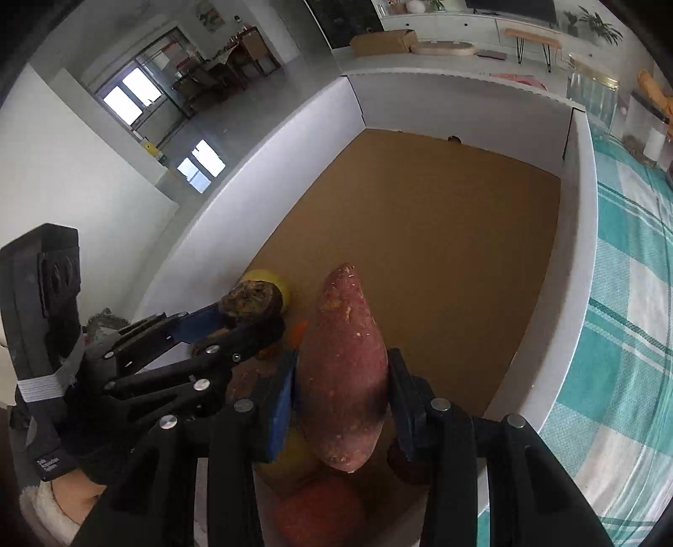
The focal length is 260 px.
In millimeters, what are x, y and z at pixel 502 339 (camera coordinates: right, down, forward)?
(123, 38, 168)

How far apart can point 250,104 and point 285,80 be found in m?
0.54

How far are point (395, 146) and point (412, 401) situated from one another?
0.31 metres

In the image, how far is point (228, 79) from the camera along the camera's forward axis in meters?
2.76

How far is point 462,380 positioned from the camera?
0.552 ft

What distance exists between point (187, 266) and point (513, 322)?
29.9 centimetres

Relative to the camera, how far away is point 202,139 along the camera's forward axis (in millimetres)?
2472

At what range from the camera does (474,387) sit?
163mm

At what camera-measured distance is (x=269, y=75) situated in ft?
9.12

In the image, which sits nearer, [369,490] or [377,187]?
[369,490]

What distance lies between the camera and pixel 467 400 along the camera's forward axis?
161 millimetres

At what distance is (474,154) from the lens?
0.800 feet

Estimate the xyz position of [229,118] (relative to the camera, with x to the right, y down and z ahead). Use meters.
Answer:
(-1.340, -2.054, 2.414)

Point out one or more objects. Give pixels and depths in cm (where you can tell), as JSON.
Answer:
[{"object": "long reddish sweet potato", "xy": [343, 370], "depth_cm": 9.2}, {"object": "box floor", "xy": [442, 219], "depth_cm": 22.7}, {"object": "teal checked cloth", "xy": [623, 337]}, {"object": "orange-red fruit", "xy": [320, 513]}]

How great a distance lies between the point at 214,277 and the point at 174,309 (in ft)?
0.19

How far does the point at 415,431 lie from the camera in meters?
0.07

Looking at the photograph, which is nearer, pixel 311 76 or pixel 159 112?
pixel 311 76

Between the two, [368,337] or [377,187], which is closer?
[368,337]
